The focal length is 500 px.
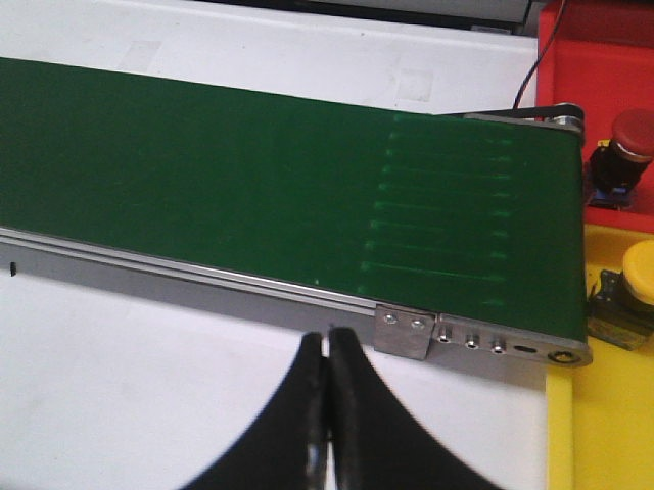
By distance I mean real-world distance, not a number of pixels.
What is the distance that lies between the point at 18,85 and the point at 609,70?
0.503 metres

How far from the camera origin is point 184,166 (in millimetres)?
338

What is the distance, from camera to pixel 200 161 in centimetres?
33.9

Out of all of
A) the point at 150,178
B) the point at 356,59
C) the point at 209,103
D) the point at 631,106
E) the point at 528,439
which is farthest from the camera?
the point at 356,59

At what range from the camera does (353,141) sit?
0.341m

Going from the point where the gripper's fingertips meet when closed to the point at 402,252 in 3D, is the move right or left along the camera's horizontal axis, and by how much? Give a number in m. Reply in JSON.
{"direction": "right", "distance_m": 0.043}

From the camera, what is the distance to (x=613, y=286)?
30.6cm

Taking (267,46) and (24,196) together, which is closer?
(24,196)

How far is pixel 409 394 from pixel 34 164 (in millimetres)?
297

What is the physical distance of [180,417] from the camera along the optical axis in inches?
12.71

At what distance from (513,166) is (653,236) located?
0.109m

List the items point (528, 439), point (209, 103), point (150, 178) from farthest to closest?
point (209, 103) → point (150, 178) → point (528, 439)

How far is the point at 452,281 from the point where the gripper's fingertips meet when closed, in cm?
17.9

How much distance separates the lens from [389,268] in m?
0.289

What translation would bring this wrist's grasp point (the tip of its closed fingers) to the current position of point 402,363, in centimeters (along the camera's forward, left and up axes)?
(21.7, -4.9, -5.5)

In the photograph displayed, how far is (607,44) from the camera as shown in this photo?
0.479m

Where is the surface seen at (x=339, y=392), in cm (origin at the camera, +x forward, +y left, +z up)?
(8.6, -0.3, -2.7)

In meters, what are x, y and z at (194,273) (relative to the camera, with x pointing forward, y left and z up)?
(0.305, 0.078, -0.024)

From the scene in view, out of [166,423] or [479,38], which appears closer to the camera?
[166,423]

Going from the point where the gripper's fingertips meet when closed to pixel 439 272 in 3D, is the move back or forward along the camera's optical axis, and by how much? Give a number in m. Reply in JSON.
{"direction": "forward", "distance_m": 0.169}

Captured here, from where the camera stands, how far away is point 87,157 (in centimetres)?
35.0

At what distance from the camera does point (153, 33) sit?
0.535m

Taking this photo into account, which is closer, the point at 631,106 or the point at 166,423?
the point at 166,423

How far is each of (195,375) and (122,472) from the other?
2.70 inches

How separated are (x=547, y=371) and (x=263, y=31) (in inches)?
16.50

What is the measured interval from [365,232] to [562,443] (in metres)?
0.158

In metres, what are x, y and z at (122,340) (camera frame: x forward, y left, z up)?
(0.354, 0.141, -0.075)
